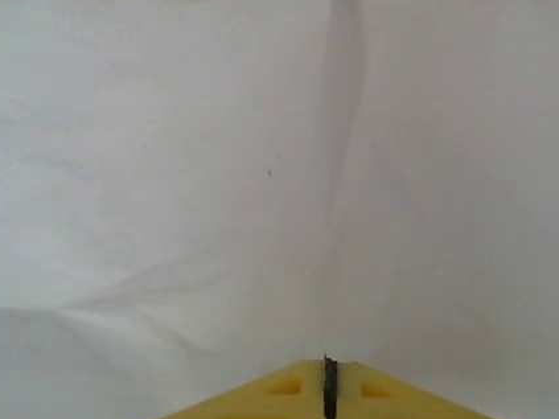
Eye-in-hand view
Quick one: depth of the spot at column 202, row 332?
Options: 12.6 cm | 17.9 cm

12.6 cm

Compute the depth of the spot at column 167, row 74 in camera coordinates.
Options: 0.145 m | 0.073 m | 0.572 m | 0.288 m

0.145 m

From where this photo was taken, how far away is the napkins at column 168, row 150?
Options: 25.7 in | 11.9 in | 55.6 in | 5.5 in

5.5 in

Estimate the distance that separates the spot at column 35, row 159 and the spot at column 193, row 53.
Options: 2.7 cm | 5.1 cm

5.1 cm

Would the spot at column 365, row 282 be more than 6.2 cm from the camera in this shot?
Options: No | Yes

Yes

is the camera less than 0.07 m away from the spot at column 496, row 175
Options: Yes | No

No

